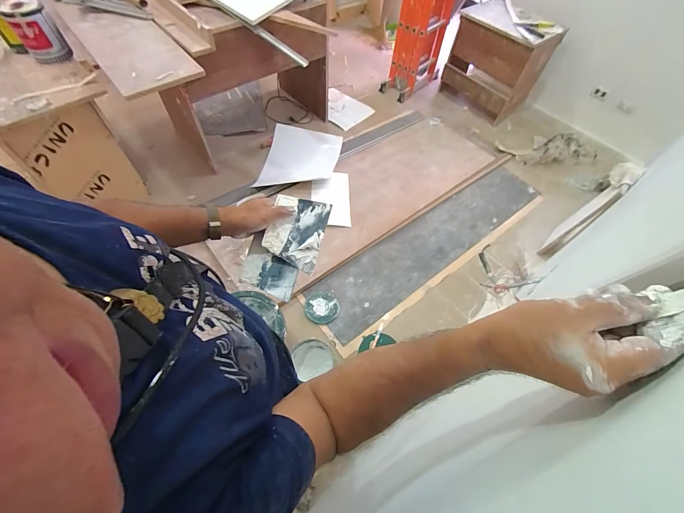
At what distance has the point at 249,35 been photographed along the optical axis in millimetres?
1491

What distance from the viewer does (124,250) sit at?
25.6 cm

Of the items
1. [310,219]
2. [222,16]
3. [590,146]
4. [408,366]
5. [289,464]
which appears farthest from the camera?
[590,146]

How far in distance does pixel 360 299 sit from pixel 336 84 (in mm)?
1945

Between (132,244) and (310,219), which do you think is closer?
(132,244)

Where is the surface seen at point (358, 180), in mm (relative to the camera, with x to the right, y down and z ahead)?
(106, -482, 1934)

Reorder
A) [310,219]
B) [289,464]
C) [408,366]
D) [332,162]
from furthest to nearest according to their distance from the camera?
1. [332,162]
2. [310,219]
3. [408,366]
4. [289,464]

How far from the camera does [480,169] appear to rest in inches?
80.98

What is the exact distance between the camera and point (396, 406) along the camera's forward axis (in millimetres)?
299

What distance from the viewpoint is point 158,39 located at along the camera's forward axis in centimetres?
130.4

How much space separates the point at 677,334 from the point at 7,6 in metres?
2.155

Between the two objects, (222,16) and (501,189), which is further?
(501,189)

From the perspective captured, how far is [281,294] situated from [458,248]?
57.01 inches

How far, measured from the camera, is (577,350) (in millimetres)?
202

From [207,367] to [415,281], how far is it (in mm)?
1481

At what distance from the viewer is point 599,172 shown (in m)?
2.114

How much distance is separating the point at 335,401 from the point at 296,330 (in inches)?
45.36

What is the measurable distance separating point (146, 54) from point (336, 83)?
1684mm

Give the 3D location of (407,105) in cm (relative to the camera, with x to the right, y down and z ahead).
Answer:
(54.4, -125.8, 255.8)

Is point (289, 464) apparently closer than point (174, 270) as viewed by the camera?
Yes

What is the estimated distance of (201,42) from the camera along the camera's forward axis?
4.168 ft

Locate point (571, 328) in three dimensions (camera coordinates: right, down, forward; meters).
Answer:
(0.155, 0.049, 0.207)

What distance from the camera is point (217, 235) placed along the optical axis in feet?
1.678
